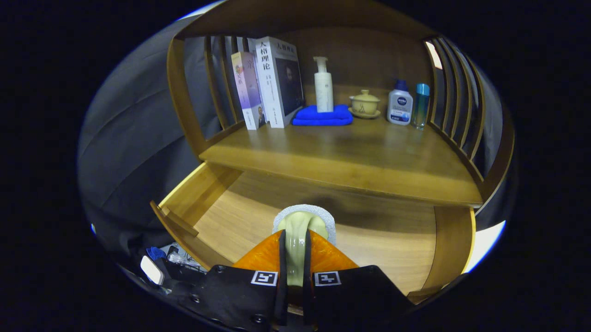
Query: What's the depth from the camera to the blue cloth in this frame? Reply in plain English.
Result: Seen from the camera, the blue cloth lies at a depth of 31.8 cm.
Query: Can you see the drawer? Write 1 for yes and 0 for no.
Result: 1
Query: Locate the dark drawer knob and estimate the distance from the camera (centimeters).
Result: I can't find the dark drawer knob in this picture.
